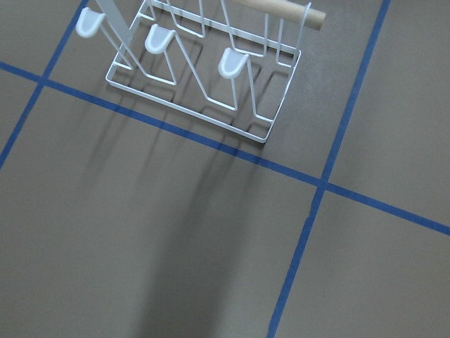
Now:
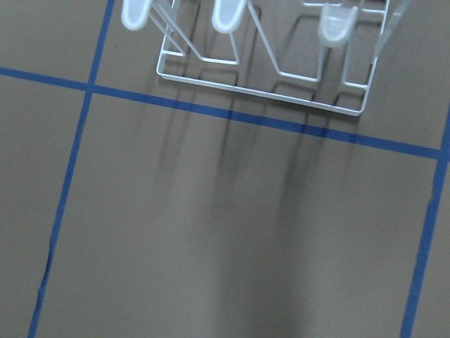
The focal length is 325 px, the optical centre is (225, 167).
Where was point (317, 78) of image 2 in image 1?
[235, 107]
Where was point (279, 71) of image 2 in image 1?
[206, 96]
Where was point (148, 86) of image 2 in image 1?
[96, 88]
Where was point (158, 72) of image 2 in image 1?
[107, 79]
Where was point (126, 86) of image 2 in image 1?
[76, 85]
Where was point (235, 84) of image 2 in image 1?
[171, 100]
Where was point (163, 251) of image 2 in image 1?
[80, 234]
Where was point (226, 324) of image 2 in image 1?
[125, 307]
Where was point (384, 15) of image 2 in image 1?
[293, 70]
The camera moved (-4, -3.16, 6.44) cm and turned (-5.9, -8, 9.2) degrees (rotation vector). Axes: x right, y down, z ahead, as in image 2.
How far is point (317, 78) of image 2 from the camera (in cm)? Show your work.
Same point in image 1: (235, 107)
Lens distortion: small
Without the rotation = (235, 107) rotated by (5.9, 8, -9.2) degrees = (269, 66)
Parallax in x = 269 - 317 = -48 px
Pixels from centre = 269 - 225 = 44 px
Depth = (focal length × move right - pixels from centre × move ahead) / parallax = (325 × (-4) - 44 × 6.44) / (-48) = (-1300 - 283.36) / (-48) = -1583.36 / (-48) = 33.0 cm
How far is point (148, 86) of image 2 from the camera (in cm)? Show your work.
Same point in image 1: (96, 88)
Lens distortion: small
Without the rotation = (96, 88) rotated by (5.9, 8, -9.2) degrees = (130, 74)
Parallax in x = 130 - 148 = -18 px
Pixels from centre = 130 - 225 = -95 px
Depth = (focal length × move right - pixels from centre × move ahead) / parallax = (325 × (-4) - (-95) × 6.44) / (-18) = (-1300 - (-611.8)) / (-18) = -688.2 / (-18) = 38.2 cm
